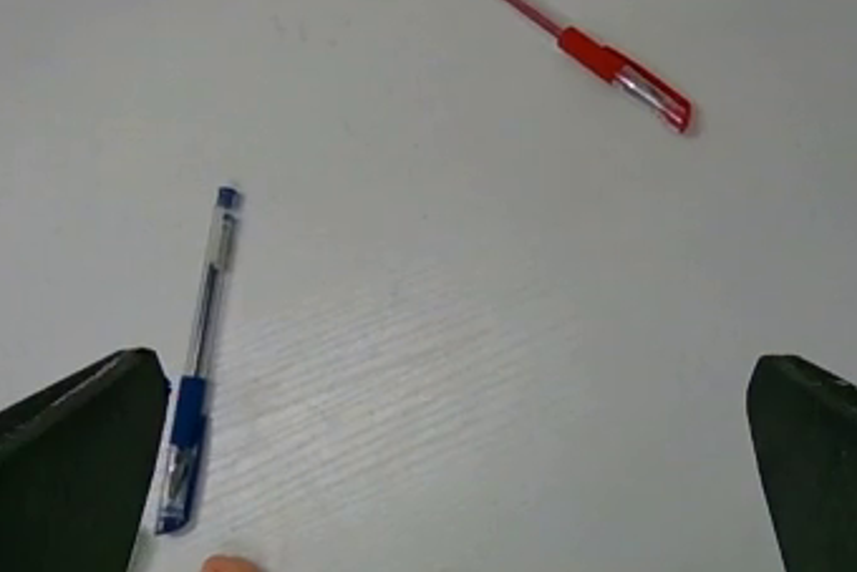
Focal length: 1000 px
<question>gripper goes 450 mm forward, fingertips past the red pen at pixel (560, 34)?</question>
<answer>Yes.</answer>
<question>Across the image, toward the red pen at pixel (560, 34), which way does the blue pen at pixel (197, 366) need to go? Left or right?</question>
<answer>Right.</answer>
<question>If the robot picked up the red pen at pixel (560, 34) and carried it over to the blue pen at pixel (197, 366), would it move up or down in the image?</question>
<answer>Down.</answer>
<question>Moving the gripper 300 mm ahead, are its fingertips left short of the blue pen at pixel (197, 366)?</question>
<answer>No.</answer>
